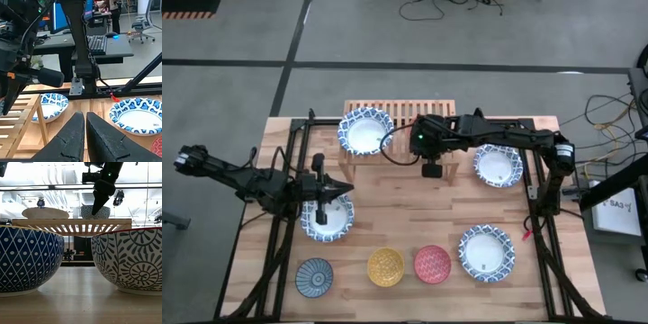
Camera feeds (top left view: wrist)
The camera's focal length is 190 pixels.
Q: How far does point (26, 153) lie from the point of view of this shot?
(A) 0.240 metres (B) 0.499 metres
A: B
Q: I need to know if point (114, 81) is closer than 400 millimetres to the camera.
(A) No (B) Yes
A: A
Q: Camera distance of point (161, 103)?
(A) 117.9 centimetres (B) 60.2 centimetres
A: B
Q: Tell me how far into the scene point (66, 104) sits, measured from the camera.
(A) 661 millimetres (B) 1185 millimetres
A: A
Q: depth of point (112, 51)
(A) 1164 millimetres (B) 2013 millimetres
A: A
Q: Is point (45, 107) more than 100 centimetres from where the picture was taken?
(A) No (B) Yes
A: A
